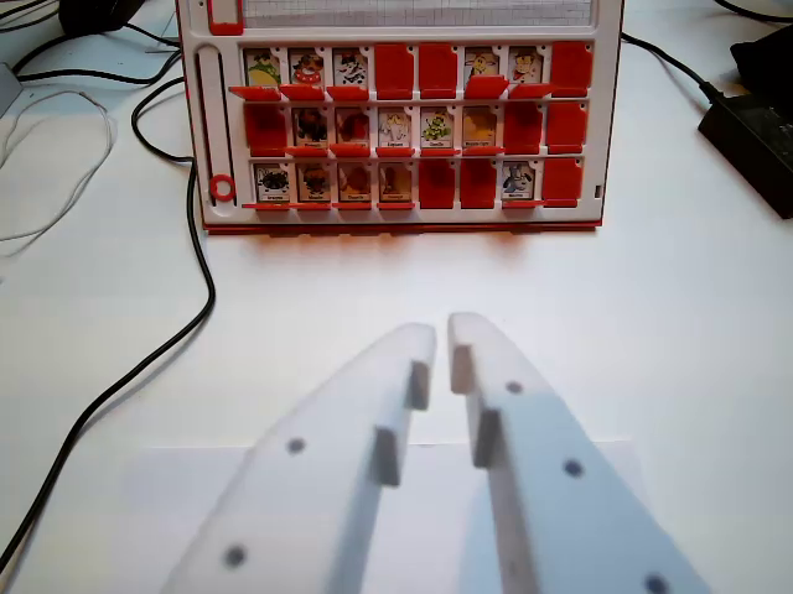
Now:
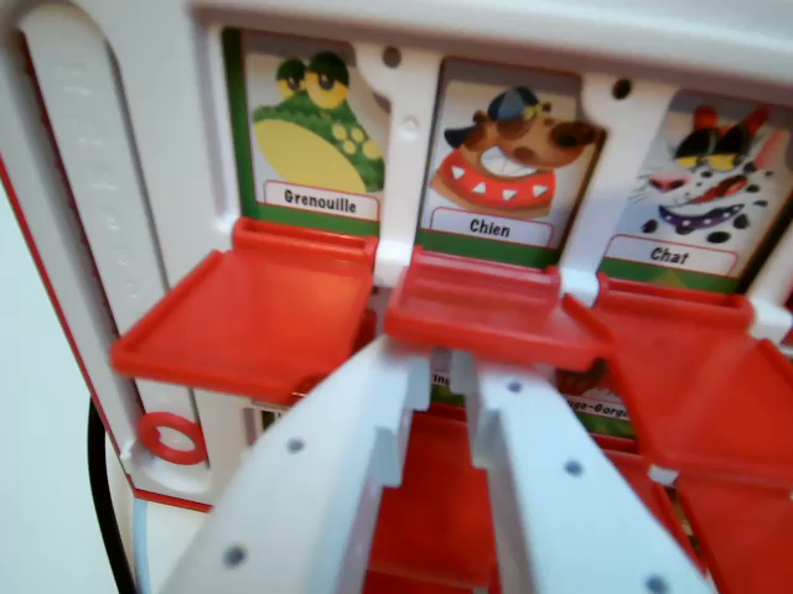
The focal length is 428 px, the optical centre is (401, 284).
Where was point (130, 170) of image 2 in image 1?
[220, 83]
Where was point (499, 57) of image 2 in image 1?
[297, 46]
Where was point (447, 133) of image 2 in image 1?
[293, 66]
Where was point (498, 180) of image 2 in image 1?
[307, 75]
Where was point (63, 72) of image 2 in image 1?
[207, 61]
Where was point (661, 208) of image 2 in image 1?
[343, 77]
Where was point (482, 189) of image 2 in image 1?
[304, 78]
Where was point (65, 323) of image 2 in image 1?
[193, 137]
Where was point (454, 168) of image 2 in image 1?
[297, 74]
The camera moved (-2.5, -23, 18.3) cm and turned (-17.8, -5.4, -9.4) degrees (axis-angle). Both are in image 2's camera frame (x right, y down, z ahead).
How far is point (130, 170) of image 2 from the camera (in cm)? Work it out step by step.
In image 1: (220, 83)
Lens distortion: small
Corrected for the turn = (220, 83) rotated by (17.8, 5.4, 9.4) degrees = (283, -134)
Disparity in y = -134 − 170 = -304 px
Pixels from centre = -134 − 284 = -418 px
Depth = (focal length × move down − pixels from centre × move ahead) ÷ disparity = (428 × (-23) − (-418) × 18.3) ÷ (-304) = (-9844 − (-7649.4)) ÷ (-304) = -2194.6 ÷ (-304) = 7.2 cm
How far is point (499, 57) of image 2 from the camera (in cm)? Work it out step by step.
In image 1: (297, 46)
Lens distortion: small
Corrected for the turn = (297, 46) rotated by (17.8, 5.4, 9.4) degrees = (379, -182)
Disparity in y = -182 − 57 = -239 px
Pixels from centre = -182 − 284 = -466 px
Depth = (focal length × move down − pixels from centre × move ahead) ÷ disparity = (428 × (-23) − (-466) × 18.3) ÷ (-239) = (-9844 − (-8527.8)) ÷ (-239) = -1316.2 ÷ (-239) = 5.5 cm
